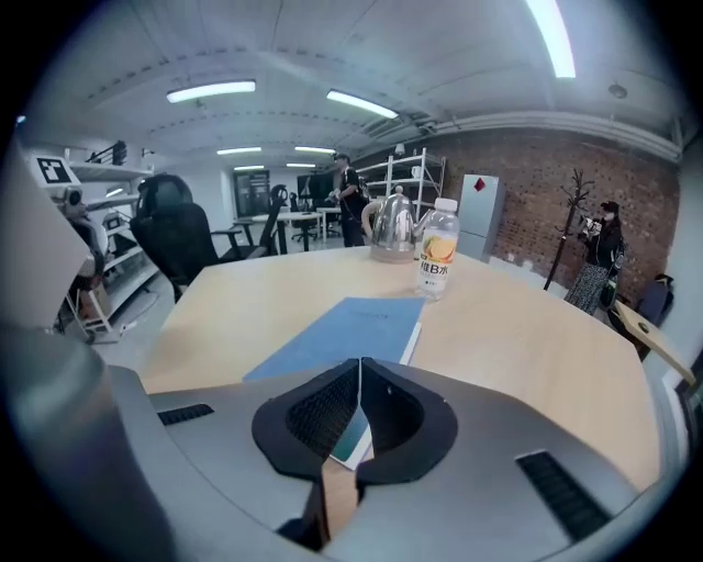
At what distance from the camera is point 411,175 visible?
298.8 centimetres

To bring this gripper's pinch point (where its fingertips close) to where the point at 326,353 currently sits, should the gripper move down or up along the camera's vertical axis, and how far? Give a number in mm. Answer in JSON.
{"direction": "down", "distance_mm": 34}

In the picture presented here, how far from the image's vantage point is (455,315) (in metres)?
0.284

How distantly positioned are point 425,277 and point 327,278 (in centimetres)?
22.8

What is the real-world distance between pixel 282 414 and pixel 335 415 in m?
0.039

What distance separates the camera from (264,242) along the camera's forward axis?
1.433m

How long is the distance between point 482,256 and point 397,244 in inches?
90.28

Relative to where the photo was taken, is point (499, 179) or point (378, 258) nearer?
point (378, 258)

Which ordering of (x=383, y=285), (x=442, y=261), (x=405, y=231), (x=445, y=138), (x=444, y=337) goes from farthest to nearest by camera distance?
1. (x=445, y=138)
2. (x=405, y=231)
3. (x=383, y=285)
4. (x=442, y=261)
5. (x=444, y=337)

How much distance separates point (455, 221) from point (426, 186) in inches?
134.40

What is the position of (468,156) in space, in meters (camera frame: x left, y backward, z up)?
(-1.925, -2.192, 2.177)

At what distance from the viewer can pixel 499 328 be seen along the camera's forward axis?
9.65 inches

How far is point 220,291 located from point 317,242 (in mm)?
3537

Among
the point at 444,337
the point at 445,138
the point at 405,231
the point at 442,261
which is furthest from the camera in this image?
the point at 445,138

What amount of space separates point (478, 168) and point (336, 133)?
135.57 inches

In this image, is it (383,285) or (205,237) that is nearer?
(383,285)

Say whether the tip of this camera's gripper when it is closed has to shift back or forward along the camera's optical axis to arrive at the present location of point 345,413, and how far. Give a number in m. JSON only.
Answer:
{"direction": "back", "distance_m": 0.027}

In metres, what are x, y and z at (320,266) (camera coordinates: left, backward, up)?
(0.113, -0.478, 0.041)

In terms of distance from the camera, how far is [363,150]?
14.822ft

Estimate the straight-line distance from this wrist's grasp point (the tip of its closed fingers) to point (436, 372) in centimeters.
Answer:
14.2

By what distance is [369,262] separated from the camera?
1.689 ft

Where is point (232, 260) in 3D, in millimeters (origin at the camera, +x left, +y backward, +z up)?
(1084, -1217, 167)

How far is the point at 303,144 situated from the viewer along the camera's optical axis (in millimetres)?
3976

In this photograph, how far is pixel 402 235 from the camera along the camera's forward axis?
48.9 cm

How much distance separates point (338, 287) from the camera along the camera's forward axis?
0.370 metres

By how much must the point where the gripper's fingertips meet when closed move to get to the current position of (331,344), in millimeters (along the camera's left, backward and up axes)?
(27, -91, -27)

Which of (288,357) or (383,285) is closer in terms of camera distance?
(288,357)
